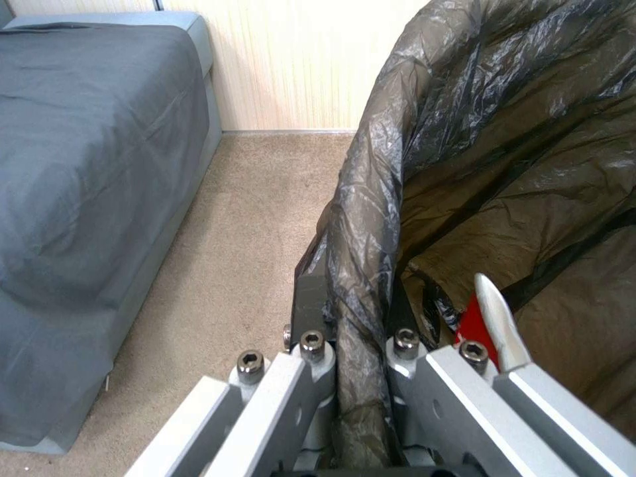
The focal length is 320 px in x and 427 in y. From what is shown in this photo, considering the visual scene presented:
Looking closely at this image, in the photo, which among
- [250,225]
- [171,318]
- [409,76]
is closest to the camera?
[409,76]

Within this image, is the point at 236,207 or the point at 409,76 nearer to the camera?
the point at 409,76

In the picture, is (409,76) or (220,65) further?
(220,65)

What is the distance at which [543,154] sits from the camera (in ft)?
0.56

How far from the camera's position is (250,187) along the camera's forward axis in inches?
35.88

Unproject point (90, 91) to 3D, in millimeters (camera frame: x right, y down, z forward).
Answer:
(-410, -200, 575)

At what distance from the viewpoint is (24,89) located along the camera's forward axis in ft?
1.95

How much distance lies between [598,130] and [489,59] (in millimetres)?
74

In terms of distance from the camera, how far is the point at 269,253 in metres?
0.76

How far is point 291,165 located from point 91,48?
0.51m

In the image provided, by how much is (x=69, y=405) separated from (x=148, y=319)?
25.2 cm

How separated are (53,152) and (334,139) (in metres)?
0.73

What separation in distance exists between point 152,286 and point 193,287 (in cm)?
9.7

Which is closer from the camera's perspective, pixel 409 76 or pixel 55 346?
pixel 409 76

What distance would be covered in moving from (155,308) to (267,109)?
582 mm

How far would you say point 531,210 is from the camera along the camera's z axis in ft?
0.59

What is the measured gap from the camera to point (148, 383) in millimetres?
593

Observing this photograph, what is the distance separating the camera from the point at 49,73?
0.63m

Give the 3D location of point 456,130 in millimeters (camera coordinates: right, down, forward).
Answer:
(61, -37, 146)

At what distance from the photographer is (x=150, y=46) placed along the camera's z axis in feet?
2.29

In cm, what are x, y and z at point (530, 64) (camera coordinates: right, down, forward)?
(9.0, -5.7, 13.9)

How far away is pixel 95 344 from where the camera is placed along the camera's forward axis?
0.44 m

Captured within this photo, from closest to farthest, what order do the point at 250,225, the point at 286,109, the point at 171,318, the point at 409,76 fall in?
the point at 409,76 < the point at 171,318 < the point at 250,225 < the point at 286,109
